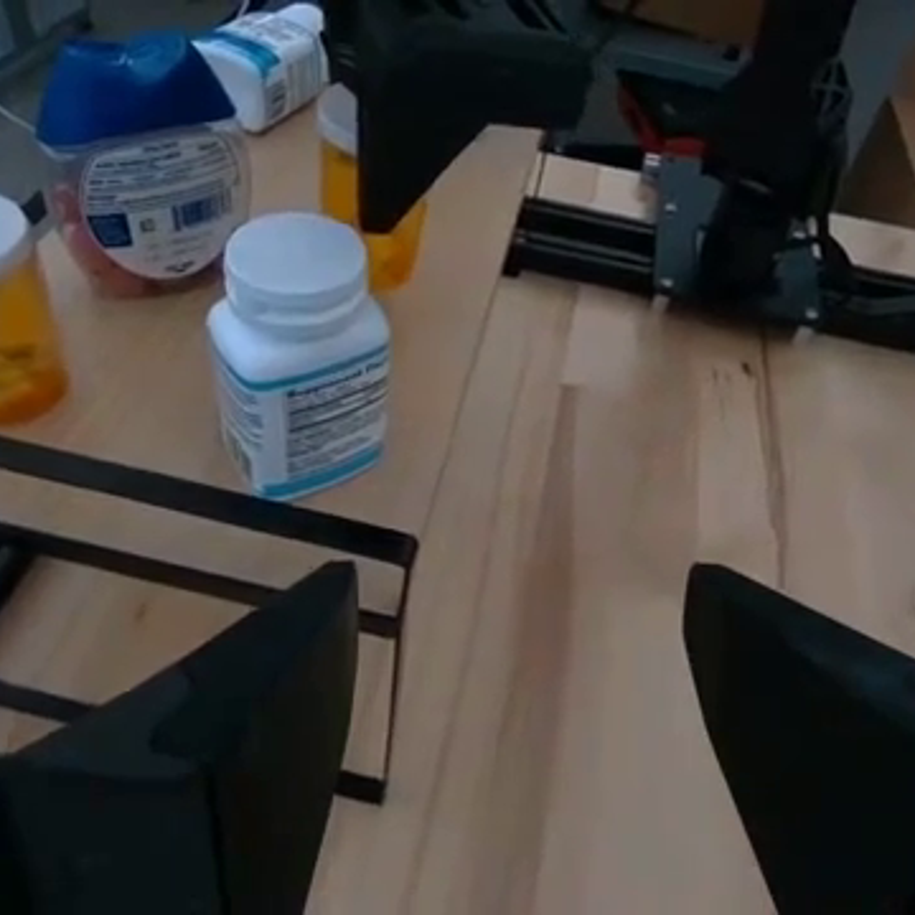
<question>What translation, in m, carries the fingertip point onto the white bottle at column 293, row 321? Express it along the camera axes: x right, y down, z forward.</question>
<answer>(-0.055, -0.058, 0.114)</answer>
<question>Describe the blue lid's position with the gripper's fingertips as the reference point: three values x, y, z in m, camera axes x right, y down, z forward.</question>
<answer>(-0.124, -0.149, 0.172)</answer>
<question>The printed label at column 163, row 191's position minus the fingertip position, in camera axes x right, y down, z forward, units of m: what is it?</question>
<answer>(-0.121, -0.121, 0.196)</answer>
